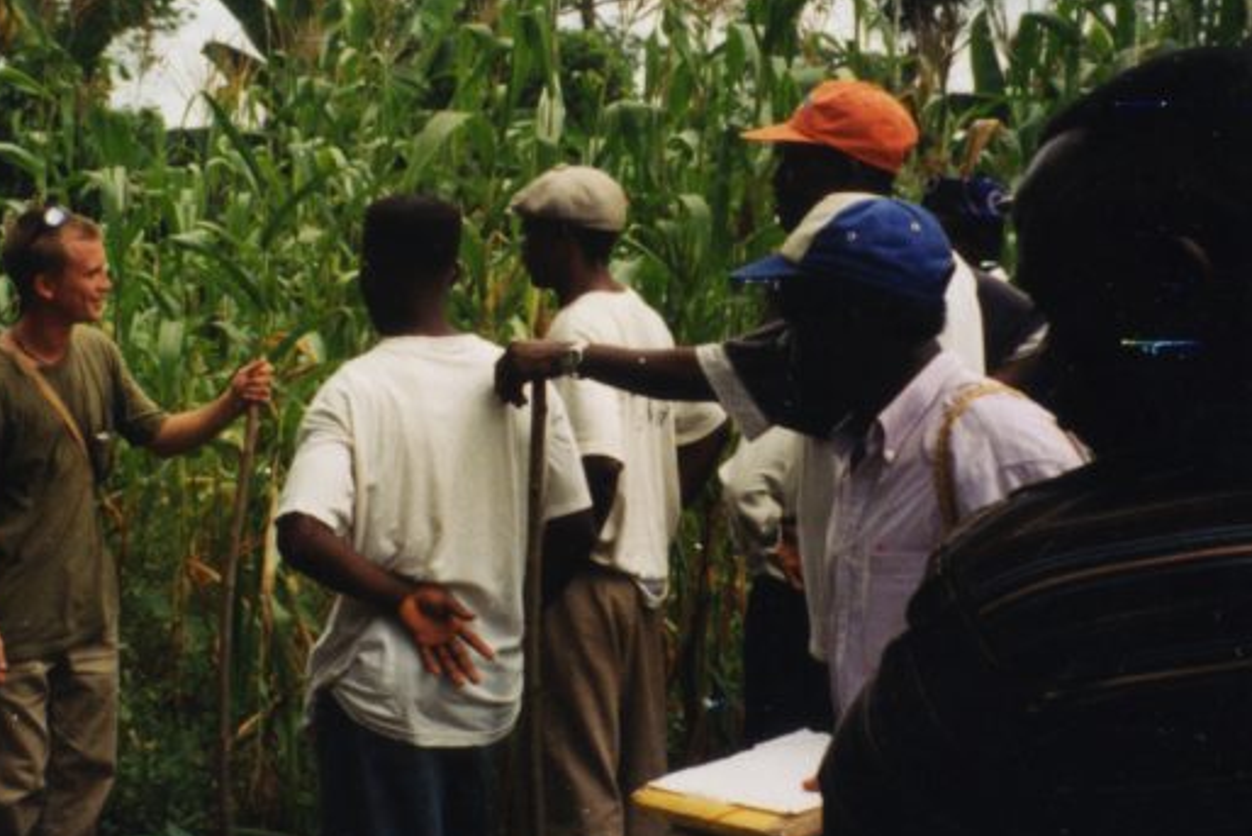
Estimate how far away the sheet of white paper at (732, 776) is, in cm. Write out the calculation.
Edges: (636, 796), (828, 733)
Real span ≈ 23.8 cm
Apparent span = √((828 - 636)² + (796 - 733)²) = 202 px
Focal length ≈ 1850 px
Depth = focal length × real span / apparent span = 1850 × 23.8 / 202 = 218.0 cm
